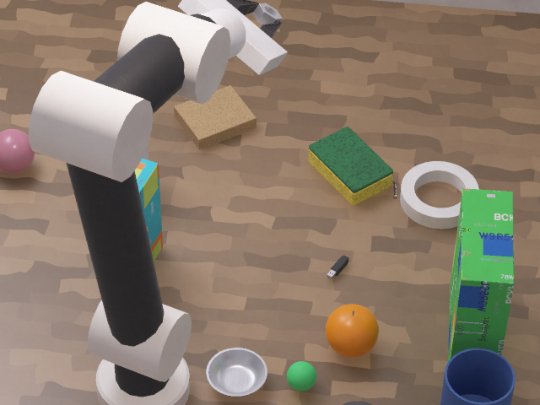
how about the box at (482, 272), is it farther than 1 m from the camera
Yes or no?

yes

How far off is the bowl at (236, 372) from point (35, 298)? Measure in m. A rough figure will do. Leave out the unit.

0.3

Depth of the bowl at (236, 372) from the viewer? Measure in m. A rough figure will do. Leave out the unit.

2.5

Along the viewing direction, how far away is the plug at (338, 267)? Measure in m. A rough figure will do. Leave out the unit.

2.6

